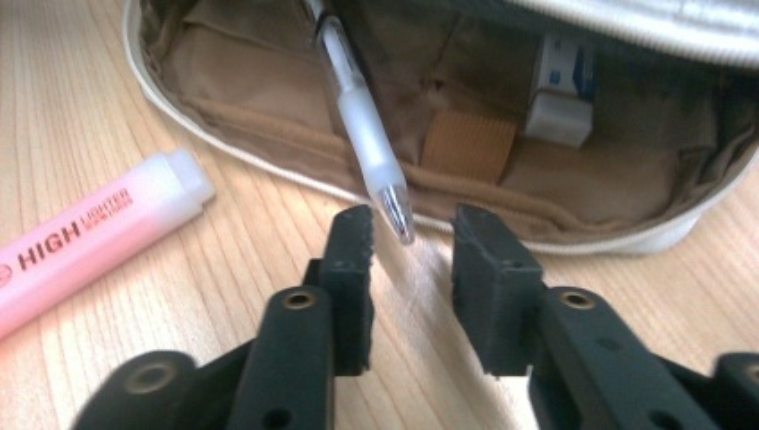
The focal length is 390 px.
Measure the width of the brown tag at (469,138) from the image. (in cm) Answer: 2.6 centimetres
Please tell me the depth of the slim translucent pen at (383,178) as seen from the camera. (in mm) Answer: 97 millimetres
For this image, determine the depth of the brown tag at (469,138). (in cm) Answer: 12.3 centimetres
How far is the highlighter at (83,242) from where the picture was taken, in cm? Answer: 11.9 centimetres
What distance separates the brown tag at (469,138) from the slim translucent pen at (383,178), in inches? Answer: 1.6 inches
